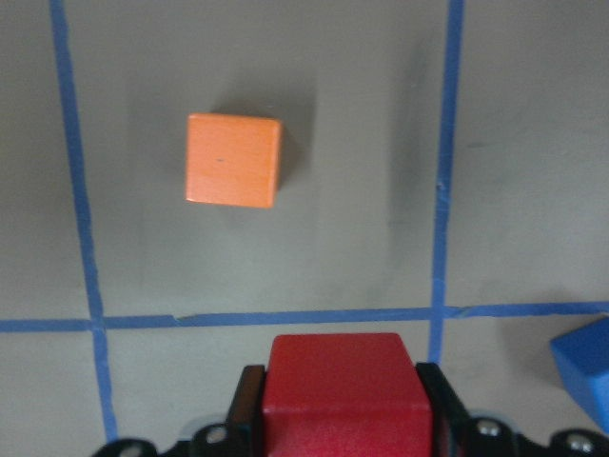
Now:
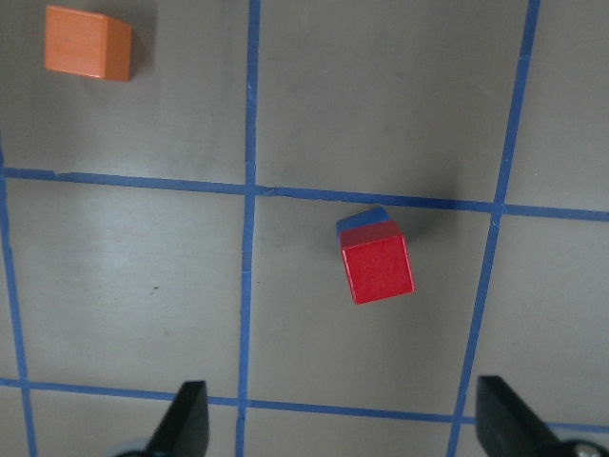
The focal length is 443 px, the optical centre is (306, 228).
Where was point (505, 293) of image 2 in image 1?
out of view
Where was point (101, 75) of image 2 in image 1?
[267, 204]
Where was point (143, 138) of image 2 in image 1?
[295, 262]
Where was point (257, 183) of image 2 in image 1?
[447, 303]
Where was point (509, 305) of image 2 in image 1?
out of view
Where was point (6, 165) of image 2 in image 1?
[106, 314]
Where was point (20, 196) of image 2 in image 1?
[126, 351]
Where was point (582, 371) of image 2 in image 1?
out of view
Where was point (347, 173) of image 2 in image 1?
[565, 280]
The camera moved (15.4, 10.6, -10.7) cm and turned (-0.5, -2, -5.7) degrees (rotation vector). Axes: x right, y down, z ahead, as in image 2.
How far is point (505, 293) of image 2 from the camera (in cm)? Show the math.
Match in image 1: out of view, so can't triangulate
Estimated depth ≈ 44.5 cm
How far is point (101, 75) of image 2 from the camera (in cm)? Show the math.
Match in image 1: (267, 204)
Lens distortion: small
Corrected for the turn = (267, 204) rotated by (0.5, 2, 5.7) degrees = (285, 197)
Disparity in x = 285 − 101 = 184 px
Pixels from centre = 285 − 306 = -21 px
Depth = (focal length × move right − pixels from centre × move ahead) / disparity = (443 × 15.4 − (-21) × (-10.7)) / 184 = (6822.2 − 224.7) / 184 = 6597.5 / 184 = 35.9 cm
